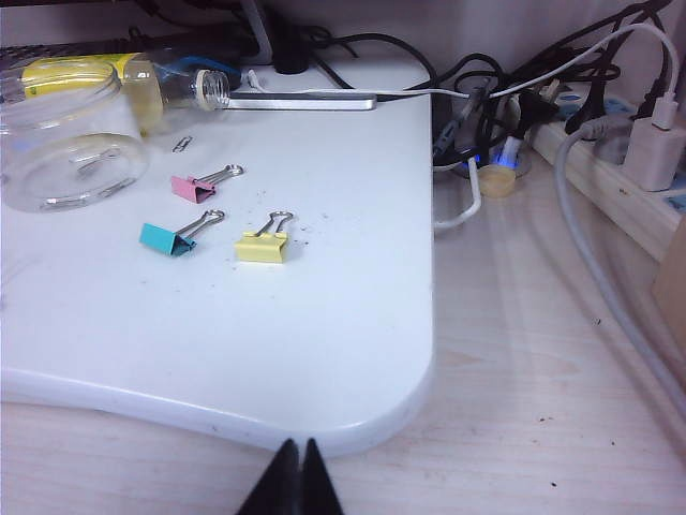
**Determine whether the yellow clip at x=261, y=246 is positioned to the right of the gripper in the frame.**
no

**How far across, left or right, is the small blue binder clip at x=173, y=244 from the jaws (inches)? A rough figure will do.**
left: 4

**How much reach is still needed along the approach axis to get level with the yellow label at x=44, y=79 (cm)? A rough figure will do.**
32

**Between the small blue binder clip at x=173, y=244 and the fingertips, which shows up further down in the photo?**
the fingertips

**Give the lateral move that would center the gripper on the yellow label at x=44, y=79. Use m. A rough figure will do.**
left: 0.23

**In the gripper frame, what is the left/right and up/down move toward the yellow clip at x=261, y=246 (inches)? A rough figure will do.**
left: 2, down: 2

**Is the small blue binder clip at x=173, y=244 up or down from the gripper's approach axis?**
down

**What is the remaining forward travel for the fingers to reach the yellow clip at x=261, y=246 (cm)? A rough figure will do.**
16

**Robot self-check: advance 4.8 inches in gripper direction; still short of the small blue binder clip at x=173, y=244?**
yes

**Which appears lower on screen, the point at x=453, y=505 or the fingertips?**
the point at x=453, y=505

